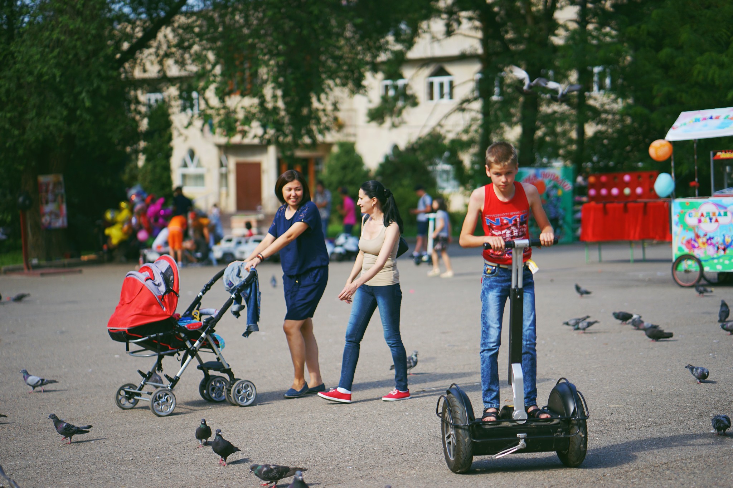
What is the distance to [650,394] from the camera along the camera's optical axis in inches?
251

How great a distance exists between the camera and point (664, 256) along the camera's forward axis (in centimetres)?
2012

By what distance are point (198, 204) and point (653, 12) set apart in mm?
30842

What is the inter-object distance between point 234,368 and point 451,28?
21.0 meters

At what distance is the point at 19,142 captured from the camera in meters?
19.2

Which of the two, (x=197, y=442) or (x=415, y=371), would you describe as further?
(x=415, y=371)

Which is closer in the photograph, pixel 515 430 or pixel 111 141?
pixel 515 430

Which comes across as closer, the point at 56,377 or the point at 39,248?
the point at 56,377

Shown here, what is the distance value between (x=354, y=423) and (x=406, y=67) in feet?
122

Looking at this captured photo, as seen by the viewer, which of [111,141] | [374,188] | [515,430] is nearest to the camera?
[515,430]

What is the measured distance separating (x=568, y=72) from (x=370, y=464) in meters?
21.8

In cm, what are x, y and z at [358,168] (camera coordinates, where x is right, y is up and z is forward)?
(-39, 385, 3844)

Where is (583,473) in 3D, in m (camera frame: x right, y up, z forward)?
(1.30, -1.37, 4.51)

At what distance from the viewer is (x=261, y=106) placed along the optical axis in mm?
19797

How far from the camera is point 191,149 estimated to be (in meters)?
45.7

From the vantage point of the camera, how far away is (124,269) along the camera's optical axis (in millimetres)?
21141

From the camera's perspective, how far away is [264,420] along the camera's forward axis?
607 cm

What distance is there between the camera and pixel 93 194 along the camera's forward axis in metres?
26.3

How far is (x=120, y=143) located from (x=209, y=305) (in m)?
10.2

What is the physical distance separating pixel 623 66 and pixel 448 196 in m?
12.7

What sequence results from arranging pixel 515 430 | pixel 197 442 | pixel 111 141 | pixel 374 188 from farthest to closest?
pixel 111 141 > pixel 374 188 > pixel 197 442 > pixel 515 430

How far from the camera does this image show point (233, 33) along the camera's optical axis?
19.1m

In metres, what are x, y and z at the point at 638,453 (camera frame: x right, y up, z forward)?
(1.75, -1.35, 4.85)
